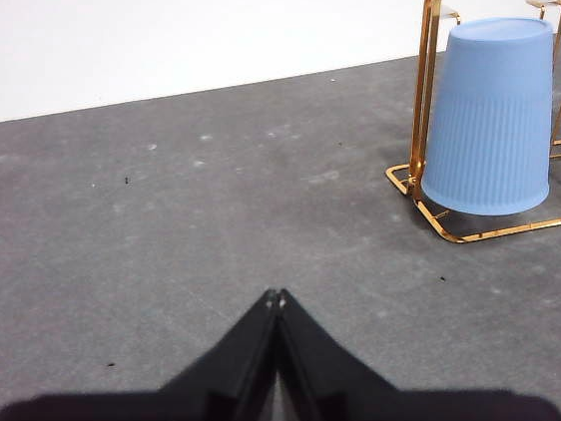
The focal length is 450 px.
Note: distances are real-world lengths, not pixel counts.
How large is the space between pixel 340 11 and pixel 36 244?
0.56 meters

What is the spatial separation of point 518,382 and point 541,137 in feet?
0.48

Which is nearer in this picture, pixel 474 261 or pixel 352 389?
pixel 352 389

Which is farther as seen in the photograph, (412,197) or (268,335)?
(412,197)

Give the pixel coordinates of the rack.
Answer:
[427, 84]

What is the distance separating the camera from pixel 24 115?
2.162 ft

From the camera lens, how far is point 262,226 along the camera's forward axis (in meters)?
0.38

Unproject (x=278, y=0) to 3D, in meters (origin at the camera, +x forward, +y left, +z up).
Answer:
(0.676, 0.004, 0.311)

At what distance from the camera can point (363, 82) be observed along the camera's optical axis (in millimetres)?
669

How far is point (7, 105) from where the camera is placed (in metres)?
0.65

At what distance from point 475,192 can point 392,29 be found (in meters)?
0.54

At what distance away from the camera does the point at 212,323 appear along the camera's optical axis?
0.29 meters

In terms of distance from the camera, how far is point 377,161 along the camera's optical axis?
0.46m

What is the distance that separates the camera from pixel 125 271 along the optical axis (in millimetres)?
339

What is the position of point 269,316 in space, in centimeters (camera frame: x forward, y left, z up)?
(11.0, 0.3, -2.6)

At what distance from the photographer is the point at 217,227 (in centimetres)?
38.0

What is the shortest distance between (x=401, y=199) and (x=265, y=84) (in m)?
0.38

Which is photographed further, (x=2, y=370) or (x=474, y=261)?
(x=474, y=261)
